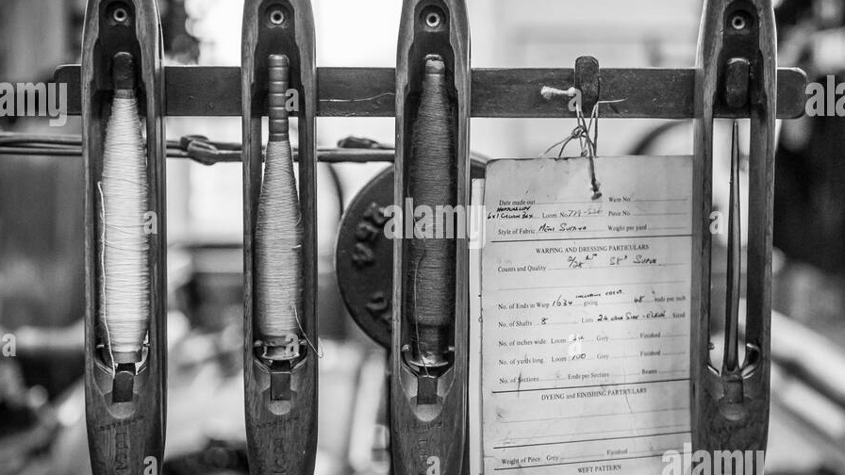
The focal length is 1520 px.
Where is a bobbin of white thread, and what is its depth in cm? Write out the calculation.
Pixel: (124, 221)
Opposite edges: (121, 53), (126, 364)
Size in pixels = sqrt((126 - 121)**2 + (364 - 53)**2) = 311 px
Real size ~ 19.9 cm
Distance from the camera = focal length * real size / size in pixels = 1520 * 19.9 / 311 = 97.3 cm
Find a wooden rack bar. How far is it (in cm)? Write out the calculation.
Pixel: (490, 90)
Opposite edges: (55, 77), (803, 95)
Size in pixels = sqrt((803 - 55)**2 + (95 - 77)**2) = 748 px
Real size ~ 49.8 cm
Distance from the camera = focal length * real size / size in pixels = 1520 * 49.8 / 748 = 101.2 cm
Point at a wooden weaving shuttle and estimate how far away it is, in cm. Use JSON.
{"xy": [140, 368], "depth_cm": 97.6}
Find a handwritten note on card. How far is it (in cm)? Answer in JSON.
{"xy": [583, 388], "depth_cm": 103.4}
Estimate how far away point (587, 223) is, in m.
1.03
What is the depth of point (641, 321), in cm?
103.9
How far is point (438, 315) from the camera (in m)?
0.98
